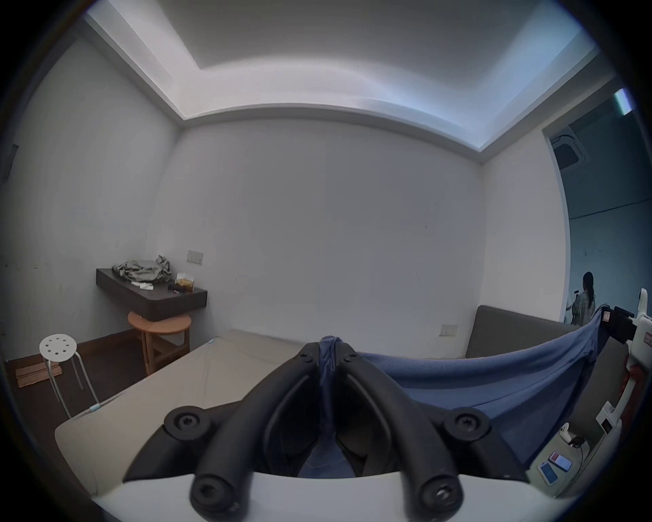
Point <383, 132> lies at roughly 1.406 m from the camera.
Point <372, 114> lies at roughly 1.259 m from the camera.
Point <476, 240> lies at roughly 1.361 m from the camera.
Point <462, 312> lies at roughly 1.346 m from the camera.
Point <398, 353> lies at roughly 1.348 m from the camera.
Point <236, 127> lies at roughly 1.439 m from the camera.
